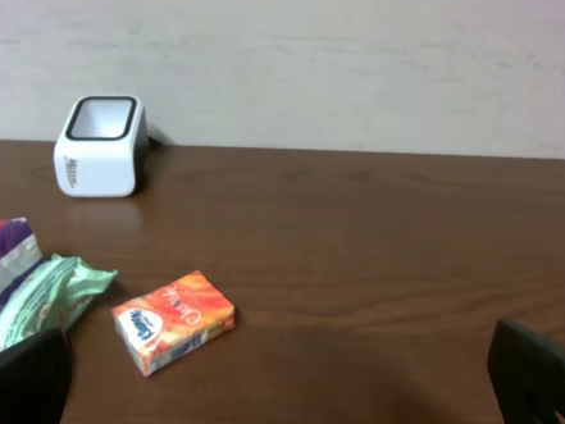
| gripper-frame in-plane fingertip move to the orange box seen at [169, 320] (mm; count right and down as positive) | [-72, 115] |
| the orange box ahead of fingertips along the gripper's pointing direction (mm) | 156 |
